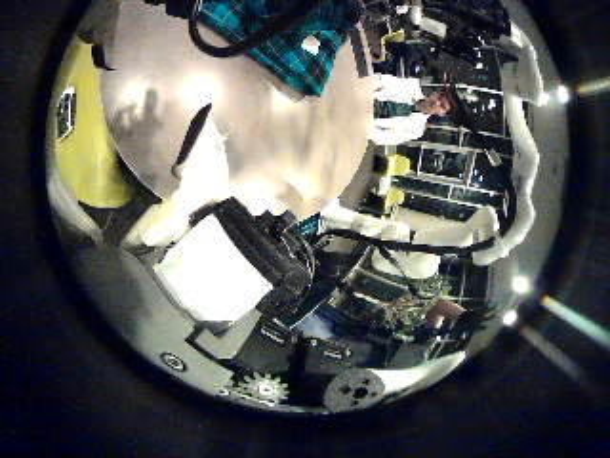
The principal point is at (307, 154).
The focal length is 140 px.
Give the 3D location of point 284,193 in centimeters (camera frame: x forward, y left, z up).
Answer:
(30.4, 4.8, -8.4)

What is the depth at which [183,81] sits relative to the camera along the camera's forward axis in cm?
13.8

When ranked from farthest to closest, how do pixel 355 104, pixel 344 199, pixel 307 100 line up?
pixel 344 199 → pixel 355 104 → pixel 307 100

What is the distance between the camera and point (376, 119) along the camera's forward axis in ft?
3.146

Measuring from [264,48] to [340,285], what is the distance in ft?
1.749

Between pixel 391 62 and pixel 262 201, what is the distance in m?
2.578

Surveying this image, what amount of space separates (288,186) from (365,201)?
3.193 meters

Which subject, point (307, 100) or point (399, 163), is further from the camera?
point (399, 163)

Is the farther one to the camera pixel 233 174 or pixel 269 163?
pixel 269 163

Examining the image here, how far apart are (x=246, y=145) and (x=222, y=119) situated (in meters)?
0.059

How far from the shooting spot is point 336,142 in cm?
43.6

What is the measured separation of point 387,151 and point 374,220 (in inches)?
149.52

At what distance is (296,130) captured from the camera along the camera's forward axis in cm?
30.6

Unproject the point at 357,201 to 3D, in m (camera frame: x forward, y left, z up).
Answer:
(2.671, -0.984, -0.918)

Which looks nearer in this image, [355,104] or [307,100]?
[307,100]

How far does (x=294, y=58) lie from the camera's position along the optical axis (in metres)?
0.233

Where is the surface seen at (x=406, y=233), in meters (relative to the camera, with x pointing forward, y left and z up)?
(0.353, -0.309, -0.246)

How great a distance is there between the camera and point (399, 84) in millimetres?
877

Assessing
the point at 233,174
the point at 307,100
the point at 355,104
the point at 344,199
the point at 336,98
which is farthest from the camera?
the point at 344,199

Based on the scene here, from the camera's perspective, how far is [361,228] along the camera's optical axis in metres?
0.435

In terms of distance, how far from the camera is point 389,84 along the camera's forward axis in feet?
2.937

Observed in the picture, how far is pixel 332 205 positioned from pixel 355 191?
2188 millimetres

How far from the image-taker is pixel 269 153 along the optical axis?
26.3cm
